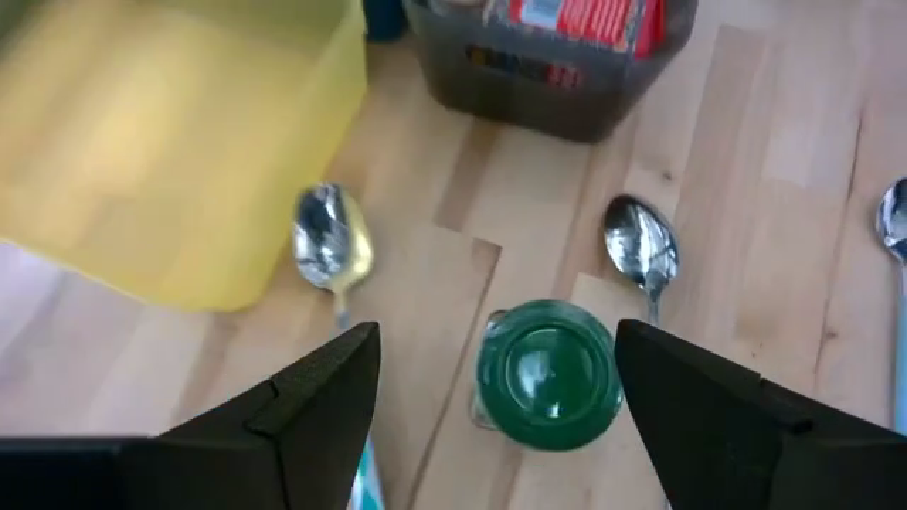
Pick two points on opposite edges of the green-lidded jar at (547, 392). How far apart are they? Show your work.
Real size ~ 4.4 cm
Endpoints: (542, 449), (557, 300)
Size in the image = sqrt((557 - 542)**2 + (449 - 300)**2) = 150 px
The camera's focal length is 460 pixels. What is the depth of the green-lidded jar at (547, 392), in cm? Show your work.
Distance = focal length * real size / size in the image = 460 * 4.4 / 150 = 13.5 cm
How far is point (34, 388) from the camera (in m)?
0.238
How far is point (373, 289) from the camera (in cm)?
25.1
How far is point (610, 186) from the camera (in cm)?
26.7
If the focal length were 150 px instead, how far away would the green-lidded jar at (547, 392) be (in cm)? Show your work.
Distance = focal length * real size / size in the image = 150 * 4.4 / 150 = 4.4 cm
